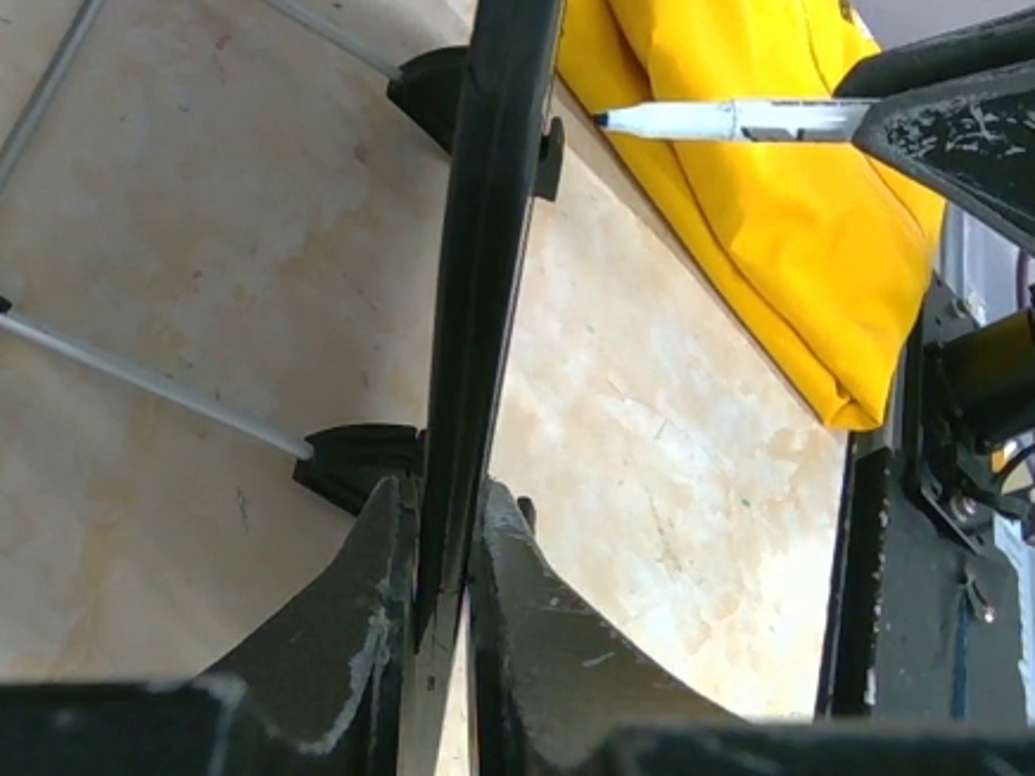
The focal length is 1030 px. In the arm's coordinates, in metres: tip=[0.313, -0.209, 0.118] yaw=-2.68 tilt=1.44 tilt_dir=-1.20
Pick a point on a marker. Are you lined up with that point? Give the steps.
Marker: at (748, 119)
Where the gripper would land if lowered vertically: (152, 674)
Offset right in the picture ≈ 0.078 m
Offset up in the picture ≈ 0.113 m
Picture right, in the arm's axes = (cos(yaw), sin(yaw)) = (cos(-2.68), sin(-2.68)) = (-0.895, -0.445)
Picture up, in the arm's axes = (-sin(yaw), cos(yaw)) = (0.445, -0.895)
Move = offset right × picture right + offset up × picture up = 0.078 × (-0.895, -0.445) + 0.113 × (0.445, -0.895) = (-0.020, -0.136) m
Target = tip + move = (0.313, -0.209) + (-0.020, -0.136) = (0.293, -0.345) m
Length of the move = √((-0.020)² + (-0.136)²) = 0.137 m
Lined up (within 0.02 m)? 0.137 ≥ 0.02, so no
